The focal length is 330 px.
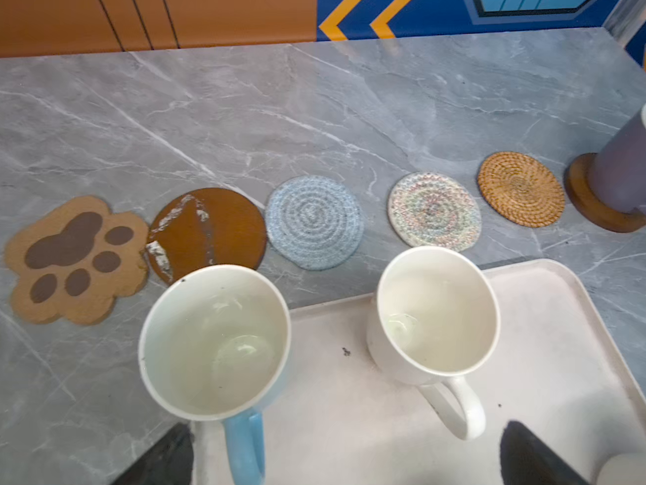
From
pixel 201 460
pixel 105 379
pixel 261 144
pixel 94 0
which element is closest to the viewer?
pixel 201 460

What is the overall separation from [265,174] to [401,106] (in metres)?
0.21

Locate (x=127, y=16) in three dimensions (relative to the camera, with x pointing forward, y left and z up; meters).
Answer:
(0.466, 0.253, 0.276)

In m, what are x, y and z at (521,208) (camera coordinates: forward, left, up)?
(0.374, -0.235, 0.037)

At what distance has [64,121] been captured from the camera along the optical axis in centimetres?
40.7

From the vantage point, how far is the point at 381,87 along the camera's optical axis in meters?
0.47

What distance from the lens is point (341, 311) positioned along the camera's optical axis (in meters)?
0.31

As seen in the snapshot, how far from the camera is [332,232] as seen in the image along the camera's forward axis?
13.62 inches

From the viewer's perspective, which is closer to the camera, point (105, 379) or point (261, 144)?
point (105, 379)

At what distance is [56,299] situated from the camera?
30.3 centimetres

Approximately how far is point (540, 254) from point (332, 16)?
433 mm

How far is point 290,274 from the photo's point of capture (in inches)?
12.94

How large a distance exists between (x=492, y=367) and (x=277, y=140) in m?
0.33

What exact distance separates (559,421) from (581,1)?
0.68 metres

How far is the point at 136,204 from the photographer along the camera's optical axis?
358 mm

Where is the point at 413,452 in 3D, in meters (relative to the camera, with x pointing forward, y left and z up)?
(0.258, -0.074, -0.158)

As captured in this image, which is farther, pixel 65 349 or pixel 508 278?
pixel 508 278

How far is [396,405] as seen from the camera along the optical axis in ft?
0.90

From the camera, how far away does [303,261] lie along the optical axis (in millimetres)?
329

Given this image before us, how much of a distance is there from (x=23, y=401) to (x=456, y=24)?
0.71m

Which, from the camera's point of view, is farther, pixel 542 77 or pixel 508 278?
pixel 542 77

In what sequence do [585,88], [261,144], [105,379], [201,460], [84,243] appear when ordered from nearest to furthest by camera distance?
[201,460] < [105,379] < [84,243] < [261,144] < [585,88]

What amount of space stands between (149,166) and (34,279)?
0.14 m
